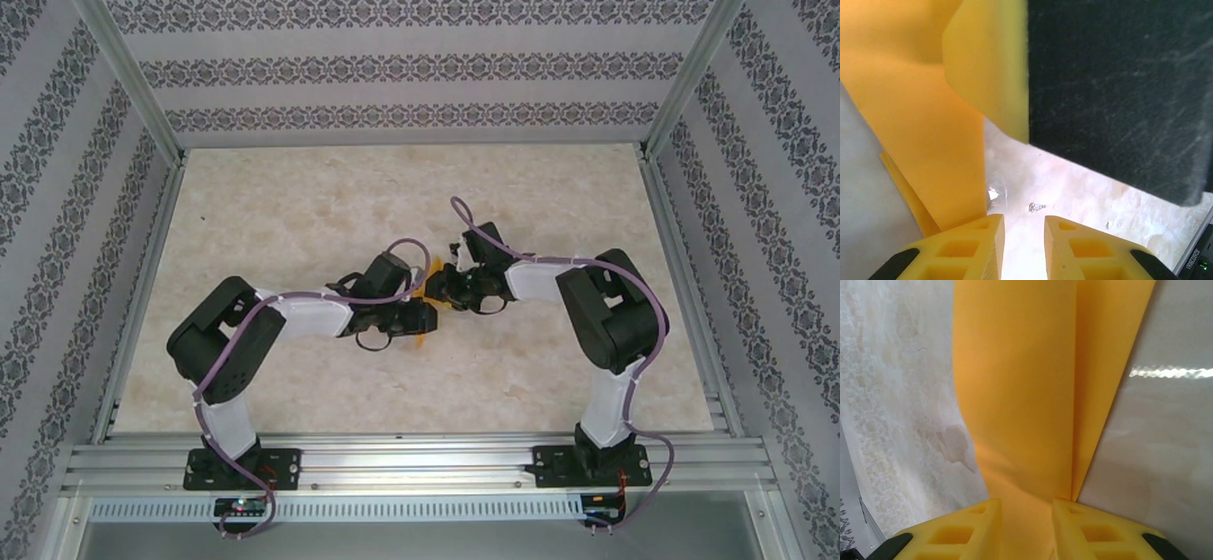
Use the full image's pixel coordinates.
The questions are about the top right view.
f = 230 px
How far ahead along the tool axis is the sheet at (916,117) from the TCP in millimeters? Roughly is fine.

5mm

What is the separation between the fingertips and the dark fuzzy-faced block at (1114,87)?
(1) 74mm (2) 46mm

(1) 74mm

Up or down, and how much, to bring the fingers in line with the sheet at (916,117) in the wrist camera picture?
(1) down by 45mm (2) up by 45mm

(2) up by 45mm

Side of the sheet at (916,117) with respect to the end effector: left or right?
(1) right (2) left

(2) left

